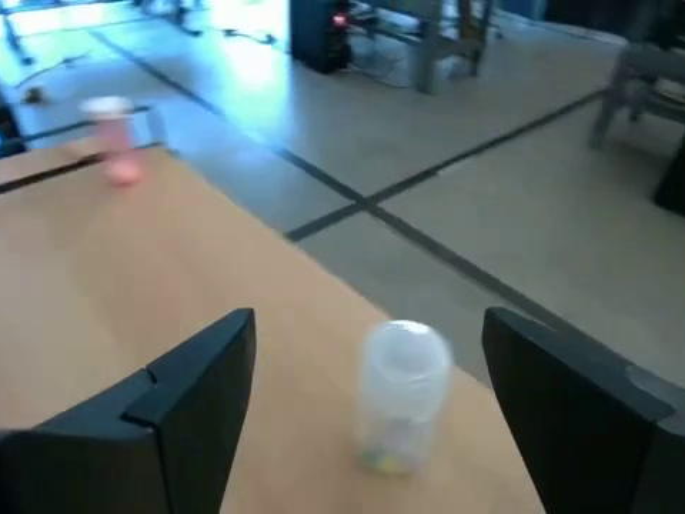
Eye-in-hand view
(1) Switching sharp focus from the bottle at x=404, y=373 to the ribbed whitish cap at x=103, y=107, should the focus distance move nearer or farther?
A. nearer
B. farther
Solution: B
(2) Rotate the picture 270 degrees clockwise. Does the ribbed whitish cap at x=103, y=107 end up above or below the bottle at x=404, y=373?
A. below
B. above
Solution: A
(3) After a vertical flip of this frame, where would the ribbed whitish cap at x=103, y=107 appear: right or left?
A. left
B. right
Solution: A
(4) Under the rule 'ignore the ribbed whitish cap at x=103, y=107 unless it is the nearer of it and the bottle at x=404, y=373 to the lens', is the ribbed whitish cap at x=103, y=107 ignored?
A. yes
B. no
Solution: A
